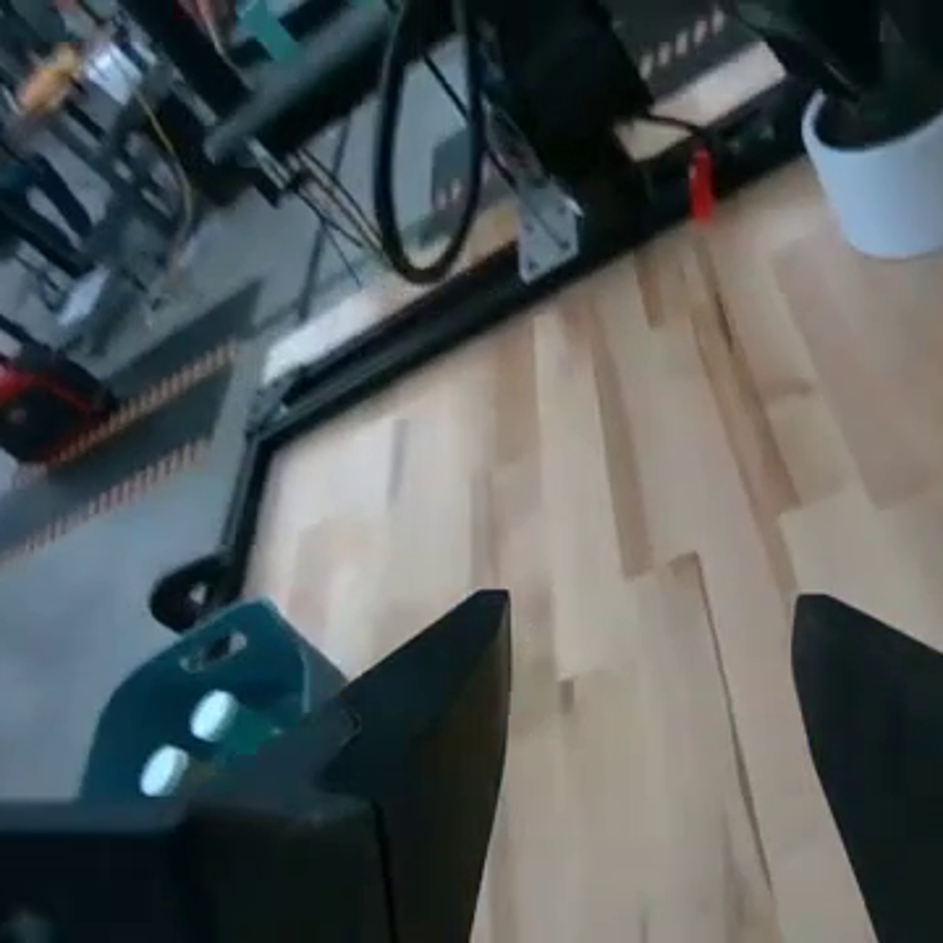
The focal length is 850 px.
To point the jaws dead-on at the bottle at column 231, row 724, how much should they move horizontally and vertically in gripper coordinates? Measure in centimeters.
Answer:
The in-plane displacement from the gripper axis to the bottle at column 231, row 724 amounts to 20.1cm left and 22.9cm down.
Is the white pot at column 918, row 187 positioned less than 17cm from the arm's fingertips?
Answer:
nope
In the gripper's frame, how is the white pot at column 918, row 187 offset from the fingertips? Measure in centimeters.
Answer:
The gripper should go 15.9cm right, 4.9cm up and 35.3cm forward.
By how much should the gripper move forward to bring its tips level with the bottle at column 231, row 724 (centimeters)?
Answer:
About 29.2cm, forward only.
